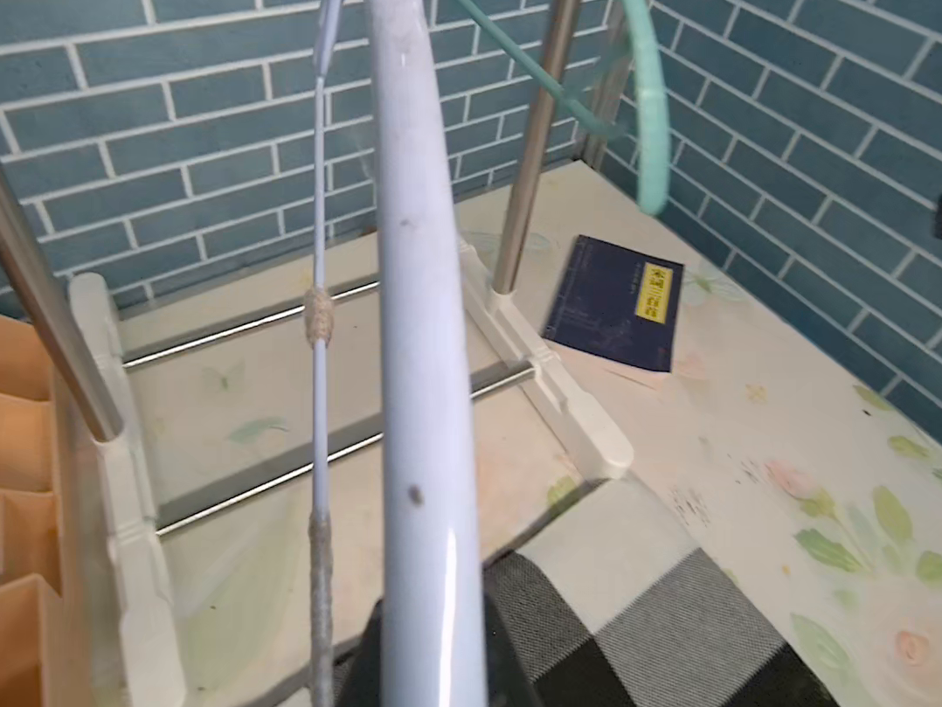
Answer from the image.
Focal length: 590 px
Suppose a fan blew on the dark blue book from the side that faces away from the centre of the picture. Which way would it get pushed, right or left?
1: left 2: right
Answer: 1
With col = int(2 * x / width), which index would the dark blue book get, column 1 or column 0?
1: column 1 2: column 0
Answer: 1
